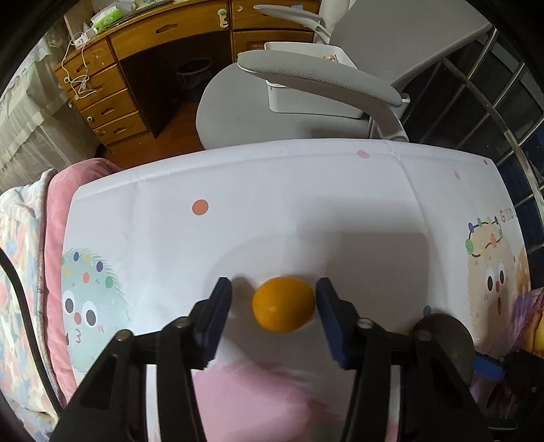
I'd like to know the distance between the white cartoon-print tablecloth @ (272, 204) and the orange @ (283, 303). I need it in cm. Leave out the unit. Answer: 7
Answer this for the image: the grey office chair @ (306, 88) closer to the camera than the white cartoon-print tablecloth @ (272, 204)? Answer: No
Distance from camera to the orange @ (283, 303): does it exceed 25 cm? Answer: No
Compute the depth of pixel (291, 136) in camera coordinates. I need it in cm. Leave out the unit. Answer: 42
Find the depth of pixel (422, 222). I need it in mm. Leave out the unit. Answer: 152
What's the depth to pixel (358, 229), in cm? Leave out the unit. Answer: 15
